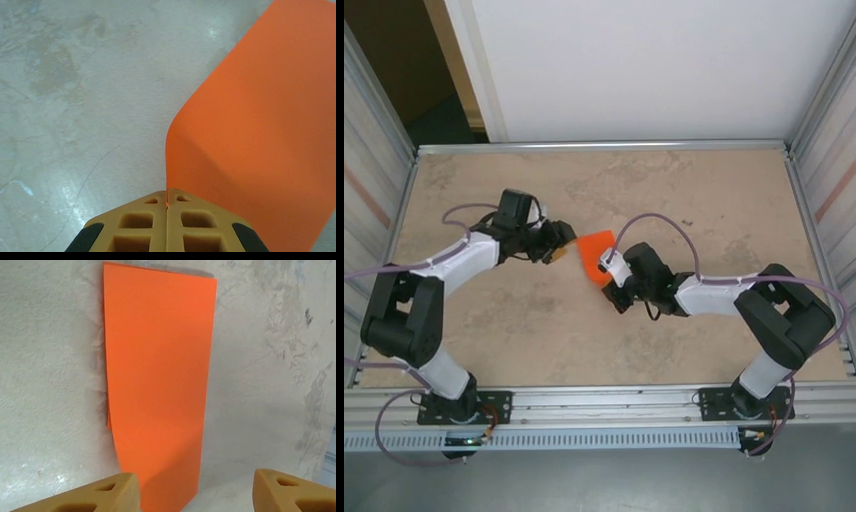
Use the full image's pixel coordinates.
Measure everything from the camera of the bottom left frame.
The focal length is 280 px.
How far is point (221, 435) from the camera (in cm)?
28.8
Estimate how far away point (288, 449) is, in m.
0.449
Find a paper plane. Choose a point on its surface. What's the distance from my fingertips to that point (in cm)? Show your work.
Where the fingertips would meet: pixel (193, 482), depth ≈ 9.4 cm
Paper plane: pixel (158, 374), depth ≈ 19.7 cm
Ahead = object depth − fingertip depth = 19.7 − 9.4 = 10.3 cm
Right of the fingertips ≈ -2.4 cm
Down from the fingertips ≈ -3.8 cm
Total distance = √(ahead² + right² + down²) = √(10.3² + (-2.4)² + (-3.8)²) = 11.2 cm
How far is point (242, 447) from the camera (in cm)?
32.9
